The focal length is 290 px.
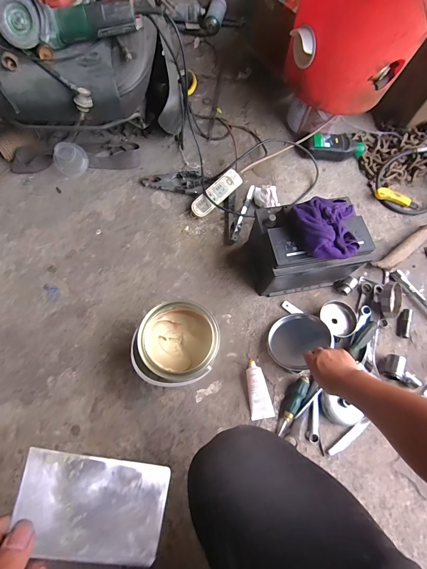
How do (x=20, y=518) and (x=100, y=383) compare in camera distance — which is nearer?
(x=20, y=518)

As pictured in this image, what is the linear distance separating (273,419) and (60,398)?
49.1 centimetres

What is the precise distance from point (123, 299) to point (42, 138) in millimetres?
612

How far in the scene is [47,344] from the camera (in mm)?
716

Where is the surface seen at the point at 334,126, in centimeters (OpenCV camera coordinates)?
(41.4, -54.1, 98.9)

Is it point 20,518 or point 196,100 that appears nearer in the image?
point 20,518

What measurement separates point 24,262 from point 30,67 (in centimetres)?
46.1

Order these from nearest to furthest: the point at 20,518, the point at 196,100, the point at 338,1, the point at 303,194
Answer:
the point at 20,518 < the point at 338,1 < the point at 303,194 < the point at 196,100

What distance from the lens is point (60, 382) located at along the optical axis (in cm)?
68.2

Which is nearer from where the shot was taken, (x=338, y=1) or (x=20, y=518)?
(x=20, y=518)

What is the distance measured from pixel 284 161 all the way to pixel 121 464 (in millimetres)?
917

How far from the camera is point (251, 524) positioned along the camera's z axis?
0.33 m

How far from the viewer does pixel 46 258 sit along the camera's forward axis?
79.3 cm

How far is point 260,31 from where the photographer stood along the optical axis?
100.9 centimetres

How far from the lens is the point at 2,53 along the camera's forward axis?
0.65 metres

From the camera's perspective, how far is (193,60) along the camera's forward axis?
109.5 centimetres

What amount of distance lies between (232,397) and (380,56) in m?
0.84

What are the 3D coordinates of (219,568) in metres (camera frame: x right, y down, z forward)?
(0.007, 0.336, 0.345)

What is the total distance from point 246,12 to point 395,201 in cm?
99.2

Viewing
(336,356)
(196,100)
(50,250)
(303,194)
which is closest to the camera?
(336,356)

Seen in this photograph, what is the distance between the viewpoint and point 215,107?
3.314ft

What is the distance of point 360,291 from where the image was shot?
780 mm

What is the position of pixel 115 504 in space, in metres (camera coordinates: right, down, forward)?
(-0.093, 0.211, 0.279)
